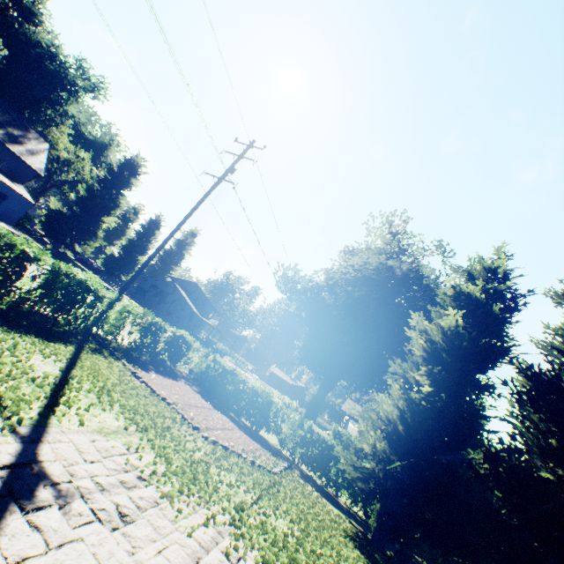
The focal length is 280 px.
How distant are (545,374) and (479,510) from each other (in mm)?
5454

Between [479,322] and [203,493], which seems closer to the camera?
[203,493]

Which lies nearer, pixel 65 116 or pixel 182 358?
pixel 182 358

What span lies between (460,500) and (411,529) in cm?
173

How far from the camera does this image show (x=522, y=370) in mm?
10672

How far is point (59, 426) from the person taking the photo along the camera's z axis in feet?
15.0

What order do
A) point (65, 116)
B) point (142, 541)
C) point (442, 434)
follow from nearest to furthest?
1. point (142, 541)
2. point (442, 434)
3. point (65, 116)

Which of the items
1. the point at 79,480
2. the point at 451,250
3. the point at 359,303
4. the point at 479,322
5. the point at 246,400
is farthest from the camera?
the point at 451,250

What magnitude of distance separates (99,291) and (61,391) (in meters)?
4.68

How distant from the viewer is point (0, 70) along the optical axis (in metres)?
35.2

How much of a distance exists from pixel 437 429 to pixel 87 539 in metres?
10.2

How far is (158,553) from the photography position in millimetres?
3484

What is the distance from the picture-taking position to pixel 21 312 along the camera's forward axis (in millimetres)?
7941

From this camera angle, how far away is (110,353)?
994 centimetres

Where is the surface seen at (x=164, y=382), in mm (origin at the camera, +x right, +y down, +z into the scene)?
(-4736, 4026, 11352)

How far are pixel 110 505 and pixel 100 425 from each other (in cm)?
205

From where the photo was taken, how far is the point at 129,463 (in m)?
4.82

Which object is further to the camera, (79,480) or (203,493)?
(203,493)

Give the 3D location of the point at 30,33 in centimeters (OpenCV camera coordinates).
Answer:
(-3507, -3458, 3931)

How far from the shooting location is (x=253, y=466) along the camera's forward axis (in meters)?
8.65

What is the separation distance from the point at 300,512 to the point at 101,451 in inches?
229

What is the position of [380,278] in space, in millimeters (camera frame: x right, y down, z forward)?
(9146, -369, 26250)

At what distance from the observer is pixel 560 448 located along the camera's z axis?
8414mm
